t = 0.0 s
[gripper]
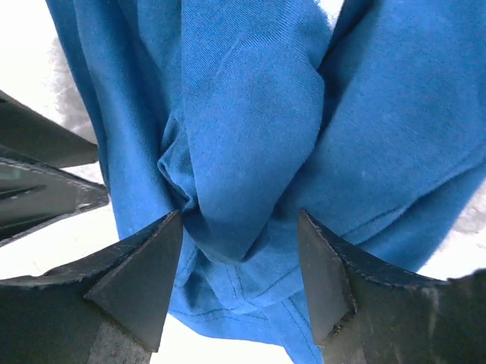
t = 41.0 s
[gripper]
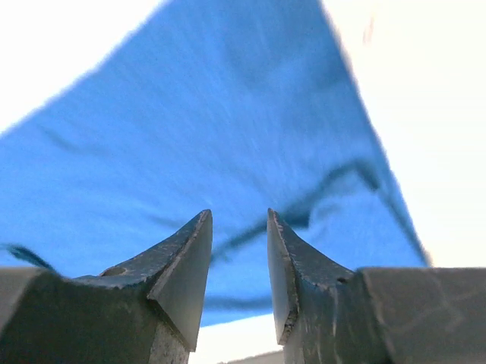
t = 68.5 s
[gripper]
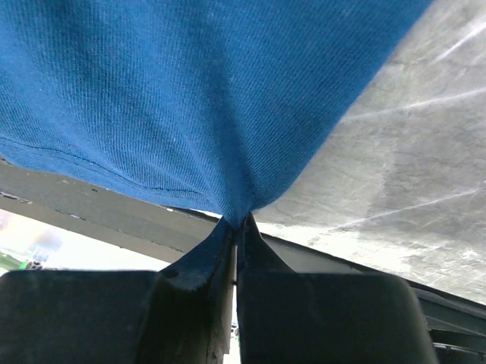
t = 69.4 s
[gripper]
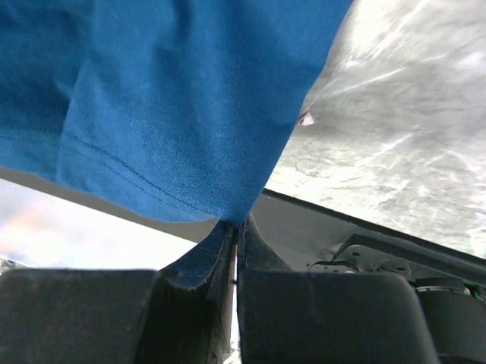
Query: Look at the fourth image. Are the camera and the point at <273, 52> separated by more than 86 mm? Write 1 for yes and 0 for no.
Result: 1
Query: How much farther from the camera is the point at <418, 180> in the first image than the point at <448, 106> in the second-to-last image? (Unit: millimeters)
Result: 48
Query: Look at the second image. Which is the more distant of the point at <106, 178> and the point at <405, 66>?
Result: point at <106, 178>
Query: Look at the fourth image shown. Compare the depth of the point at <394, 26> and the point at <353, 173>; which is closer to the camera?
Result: point at <394, 26>
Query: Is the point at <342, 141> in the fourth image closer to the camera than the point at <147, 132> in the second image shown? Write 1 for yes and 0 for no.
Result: 1
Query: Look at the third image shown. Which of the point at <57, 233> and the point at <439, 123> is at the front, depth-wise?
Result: point at <439, 123>
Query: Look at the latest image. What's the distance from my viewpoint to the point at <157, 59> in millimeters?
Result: 151
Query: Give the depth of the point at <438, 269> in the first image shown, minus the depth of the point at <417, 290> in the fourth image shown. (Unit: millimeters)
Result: -88
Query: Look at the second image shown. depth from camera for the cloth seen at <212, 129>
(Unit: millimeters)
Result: 208
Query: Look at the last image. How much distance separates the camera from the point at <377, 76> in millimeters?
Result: 145
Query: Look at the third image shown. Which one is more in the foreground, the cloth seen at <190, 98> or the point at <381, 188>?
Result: cloth seen at <190, 98>
